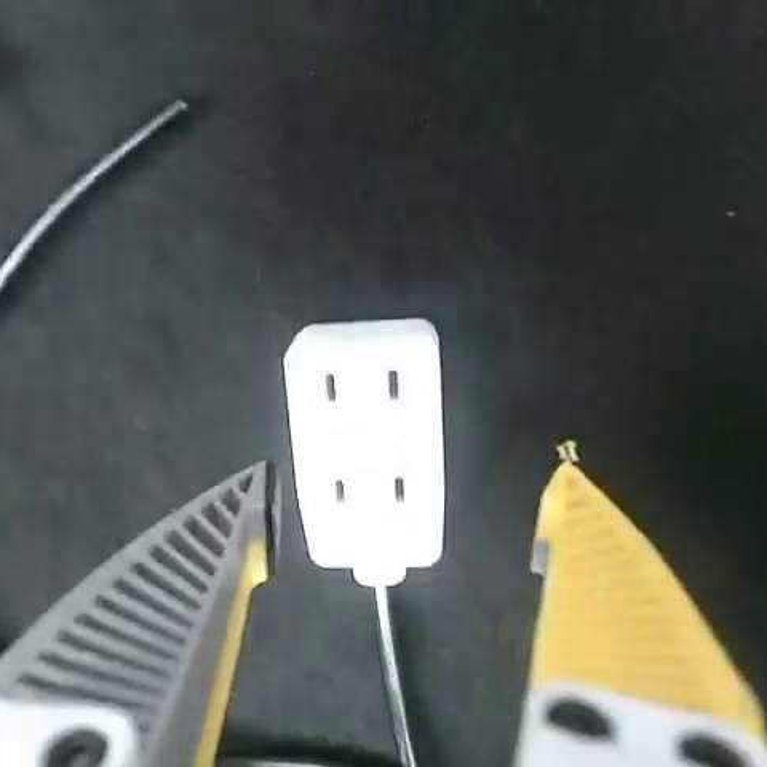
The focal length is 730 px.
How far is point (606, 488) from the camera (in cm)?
16.2
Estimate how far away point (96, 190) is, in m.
0.16
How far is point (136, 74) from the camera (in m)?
0.16
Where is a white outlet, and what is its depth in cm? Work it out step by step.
Position in the image: (361, 400)
Opposite edges: (293, 458), (443, 449)
Size in the image = sqrt((443 - 293)**2 + (458 - 449)**2) = 150 px
Real size ~ 2.9 cm
Distance from the camera = focal length * real size / size in the image = 730 * 2.9 / 150 = 14.1 cm
